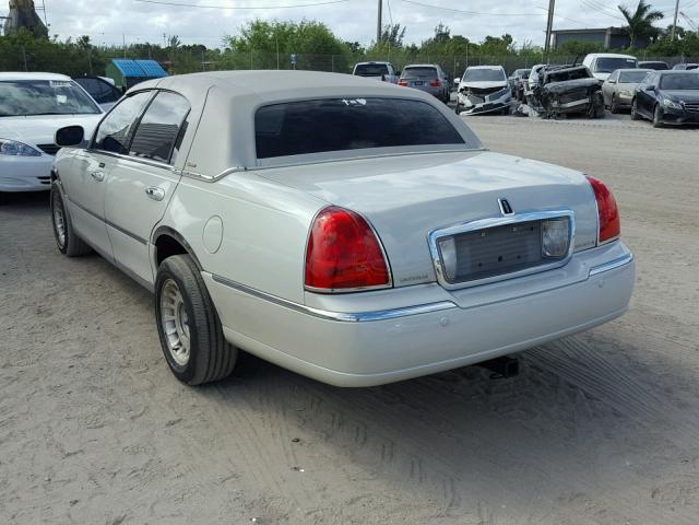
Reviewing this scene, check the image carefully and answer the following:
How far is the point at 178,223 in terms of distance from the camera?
3.82 meters

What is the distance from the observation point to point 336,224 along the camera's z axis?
2.99 meters

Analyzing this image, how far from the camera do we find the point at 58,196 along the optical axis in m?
6.36

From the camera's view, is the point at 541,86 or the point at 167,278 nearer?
the point at 167,278

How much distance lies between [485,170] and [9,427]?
2.70 m

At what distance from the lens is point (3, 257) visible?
22.2 ft

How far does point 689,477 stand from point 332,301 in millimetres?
1714

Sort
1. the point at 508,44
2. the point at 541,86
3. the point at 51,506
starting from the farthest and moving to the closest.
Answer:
the point at 508,44
the point at 541,86
the point at 51,506

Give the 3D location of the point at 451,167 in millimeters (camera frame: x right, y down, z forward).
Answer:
(524, -485, 3729)

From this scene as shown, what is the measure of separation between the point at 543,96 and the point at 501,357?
66.0ft

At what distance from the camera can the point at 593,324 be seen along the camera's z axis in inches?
139

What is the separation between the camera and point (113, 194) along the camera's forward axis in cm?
476

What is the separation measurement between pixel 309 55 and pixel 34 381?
41.3 m

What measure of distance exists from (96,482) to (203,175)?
1.57 m

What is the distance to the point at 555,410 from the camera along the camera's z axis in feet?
12.2

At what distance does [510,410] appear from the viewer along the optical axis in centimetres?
372

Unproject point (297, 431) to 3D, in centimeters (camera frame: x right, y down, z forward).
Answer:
(-25, 82, 354)

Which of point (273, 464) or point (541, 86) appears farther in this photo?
point (541, 86)

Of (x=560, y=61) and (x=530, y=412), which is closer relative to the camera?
(x=530, y=412)

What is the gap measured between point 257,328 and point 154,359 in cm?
138

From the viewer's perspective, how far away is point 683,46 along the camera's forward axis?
56.2 m

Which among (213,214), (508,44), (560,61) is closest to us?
(213,214)

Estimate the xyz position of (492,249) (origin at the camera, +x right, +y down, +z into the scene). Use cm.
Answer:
(63, -6, 323)
